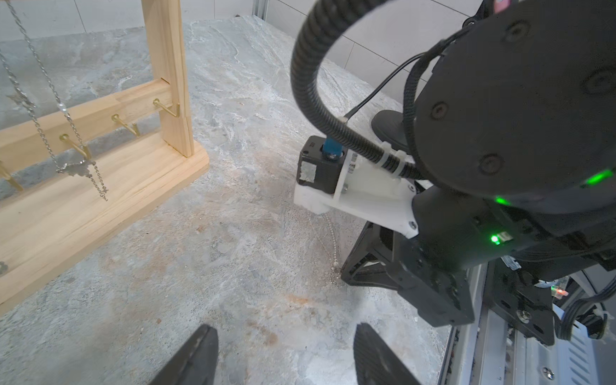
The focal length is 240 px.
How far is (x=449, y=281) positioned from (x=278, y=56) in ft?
1.809

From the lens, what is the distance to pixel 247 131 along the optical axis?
35.5 centimetres

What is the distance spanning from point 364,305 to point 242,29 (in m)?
0.646

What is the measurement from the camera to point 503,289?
294 mm

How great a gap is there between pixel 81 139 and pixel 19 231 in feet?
0.300

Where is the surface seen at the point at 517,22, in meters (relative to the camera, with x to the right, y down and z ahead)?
(0.066, -0.050, 0.083)

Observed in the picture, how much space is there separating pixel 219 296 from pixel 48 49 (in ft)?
1.485

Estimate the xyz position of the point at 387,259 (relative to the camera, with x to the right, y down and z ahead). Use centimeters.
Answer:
(5.8, 4.7, 18.0)

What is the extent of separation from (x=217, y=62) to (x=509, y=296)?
56.2cm

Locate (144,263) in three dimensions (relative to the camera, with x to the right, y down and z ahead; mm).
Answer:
(-148, 60, 201)

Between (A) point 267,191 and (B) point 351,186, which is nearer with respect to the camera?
(B) point 351,186

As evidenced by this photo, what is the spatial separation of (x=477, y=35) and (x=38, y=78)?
1.582 ft

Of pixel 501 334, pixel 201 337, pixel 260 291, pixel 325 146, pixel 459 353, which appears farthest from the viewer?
pixel 501 334

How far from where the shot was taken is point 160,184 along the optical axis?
244mm

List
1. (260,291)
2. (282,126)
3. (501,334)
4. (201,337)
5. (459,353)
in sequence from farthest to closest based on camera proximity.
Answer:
(282,126)
(501,334)
(459,353)
(260,291)
(201,337)

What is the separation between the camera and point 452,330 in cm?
25.6

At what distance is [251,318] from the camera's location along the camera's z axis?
202mm

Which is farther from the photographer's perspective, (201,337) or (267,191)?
(267,191)

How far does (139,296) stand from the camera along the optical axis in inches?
7.26

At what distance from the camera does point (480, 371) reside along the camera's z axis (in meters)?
0.236

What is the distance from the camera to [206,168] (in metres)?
0.283

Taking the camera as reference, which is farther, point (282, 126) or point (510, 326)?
point (282, 126)

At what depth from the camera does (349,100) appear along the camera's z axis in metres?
0.512
